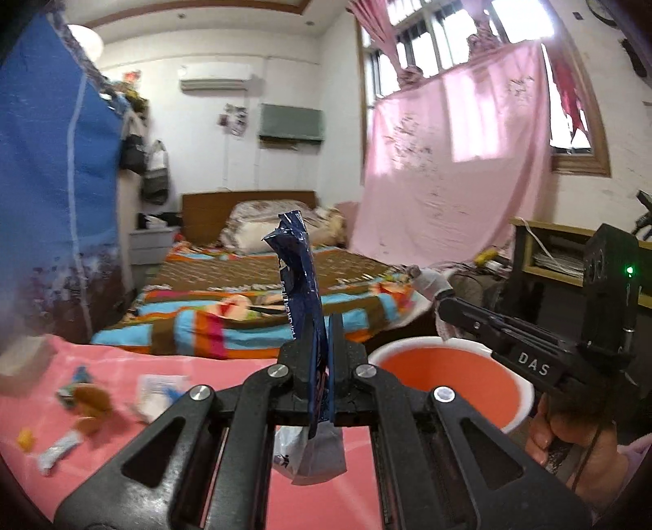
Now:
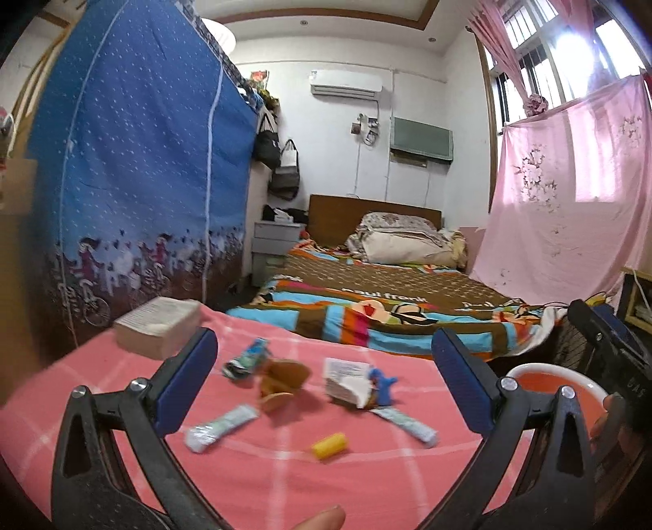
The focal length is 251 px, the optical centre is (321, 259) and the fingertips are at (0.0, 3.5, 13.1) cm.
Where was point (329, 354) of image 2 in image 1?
[151, 370]
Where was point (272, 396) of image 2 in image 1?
[77, 422]
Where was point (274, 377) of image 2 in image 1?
[88, 403]
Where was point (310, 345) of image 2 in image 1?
[137, 362]
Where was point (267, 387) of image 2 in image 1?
[84, 412]
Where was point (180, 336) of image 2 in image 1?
[32, 372]
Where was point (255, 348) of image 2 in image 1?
[78, 375]
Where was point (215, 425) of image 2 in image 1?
[51, 451]
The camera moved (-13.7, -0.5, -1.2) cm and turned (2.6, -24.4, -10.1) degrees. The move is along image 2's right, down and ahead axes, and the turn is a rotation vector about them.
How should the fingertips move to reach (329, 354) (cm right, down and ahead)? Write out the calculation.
Match in image 1: (151, 370)
Lens distortion: too large to triangulate
Estimated depth: about 32.7 cm
Right of the camera: about 1.0 cm
Down from the camera: about 12.9 cm
From the fingertips = (right, down, depth) - fingertips = (1.0, 12.9, 32.7) - (0.0, 3.5, 13.1) = (1.0, 9.4, 19.6) cm
Would the fingertips close on that exact spot? no
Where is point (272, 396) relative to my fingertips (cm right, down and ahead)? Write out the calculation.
Match in image 1: (77, 422)
Lens distortion: too large to triangulate
Estimated depth: about 19.6 cm
Right of the camera: about -4.4 cm
Down from the camera: about 12.1 cm
From the fingertips = (right, down, depth) - fingertips = (-4.4, 12.1, 19.6) - (0.0, 3.5, 13.1) = (-4.4, 8.6, 6.5) cm
Would the fingertips close on that exact spot? no
